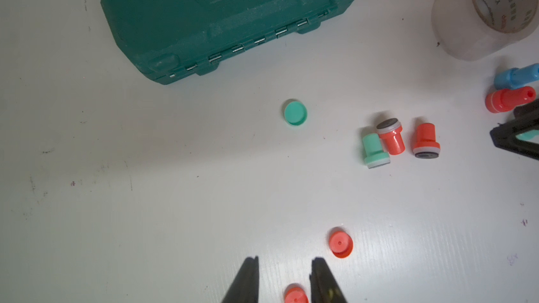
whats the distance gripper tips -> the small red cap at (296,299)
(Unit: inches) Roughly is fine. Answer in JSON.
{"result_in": 7}
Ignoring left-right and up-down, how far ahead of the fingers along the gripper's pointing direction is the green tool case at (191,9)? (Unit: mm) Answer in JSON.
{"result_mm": 162}
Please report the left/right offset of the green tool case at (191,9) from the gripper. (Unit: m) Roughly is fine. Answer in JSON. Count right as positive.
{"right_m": -0.08}
